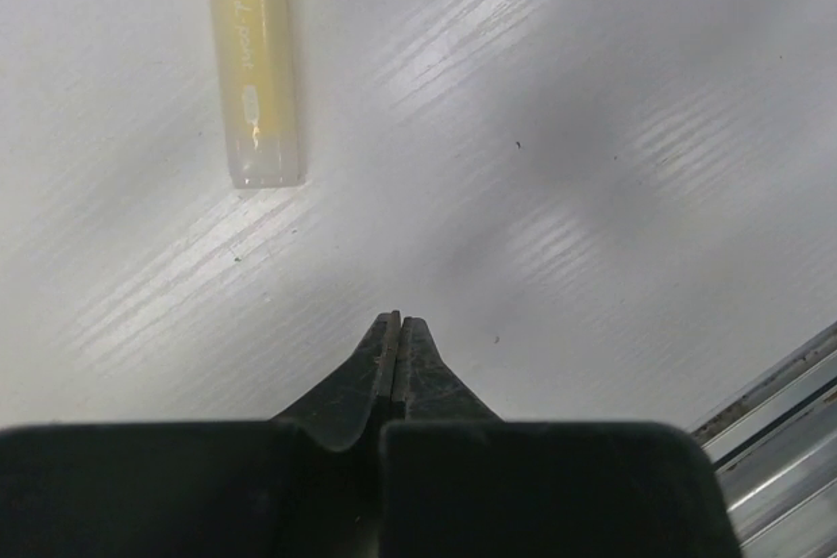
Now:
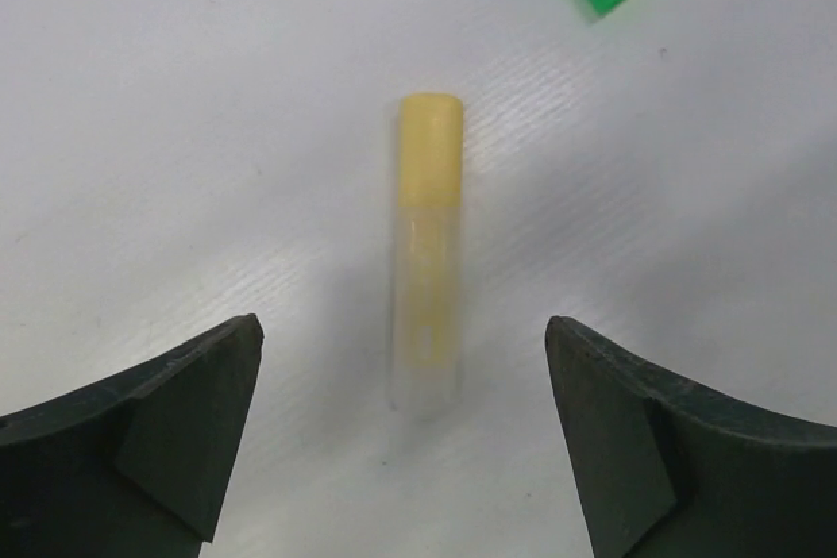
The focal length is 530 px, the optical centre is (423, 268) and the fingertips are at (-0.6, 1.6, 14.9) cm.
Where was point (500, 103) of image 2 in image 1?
out of view
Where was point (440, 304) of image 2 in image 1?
[264, 56]
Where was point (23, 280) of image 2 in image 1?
out of view
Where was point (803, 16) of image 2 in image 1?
out of view
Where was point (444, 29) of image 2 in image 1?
out of view
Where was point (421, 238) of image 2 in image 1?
out of view
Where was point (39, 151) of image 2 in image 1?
out of view
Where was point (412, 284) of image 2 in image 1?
[224, 34]
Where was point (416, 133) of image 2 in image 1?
out of view
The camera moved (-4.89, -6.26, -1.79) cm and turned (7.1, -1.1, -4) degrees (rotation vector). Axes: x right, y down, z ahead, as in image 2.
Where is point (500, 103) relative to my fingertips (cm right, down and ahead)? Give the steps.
Same point in image 1: out of view, so can't triangulate
Depth ~ 20.5 cm
Right of the camera = (x - centre x) * depth / focal length = (500 - 423) * 20.5 / 530 = 3.0 cm
Down from the camera = (y - centre y) * depth / focal length = (103 - 268) * 20.5 / 530 = -6.4 cm
From the fingertips = (right, down, depth) - fingertips = (3.0, -6.4, 20.5) - (-0.6, 1.6, 14.9) = (3.6, -8.0, 5.6) cm
Between the fingers? no
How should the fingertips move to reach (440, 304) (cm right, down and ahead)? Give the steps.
Same point in image 1: (264, 56)
Lens distortion: small
Corrected for the turn = (264, 56) rotated by (-7.1, 1.1, 4) degrees = (294, 120)
Disparity in y = 120 - 304 = -184 px
Pixels from centre = 120 - 268 = -148 px
Depth = (focal length * move down - pixels from centre * move ahead) / disparity = (530 * (-6.26) - (-148) * (-1.79)) / (-184) = (-3317.8 - 264.92) / (-184) = -3582.72 / (-184) = 19.5 cm
Right of the camera = (x - centre x) * depth / focal length = (440 - 423) * 19.5 / 530 = 0.6 cm
Down from the camera = (y - centre y) * depth / focal length = (304 - 268) * 19.5 / 530 = 1.3 cm
From the fingertips = (right, down, depth) - fingertips = (0.6, 1.3, 19.5) - (-0.6, 1.6, 14.9) = (1.2, -0.3, 4.6) cm
Between the fingers? no
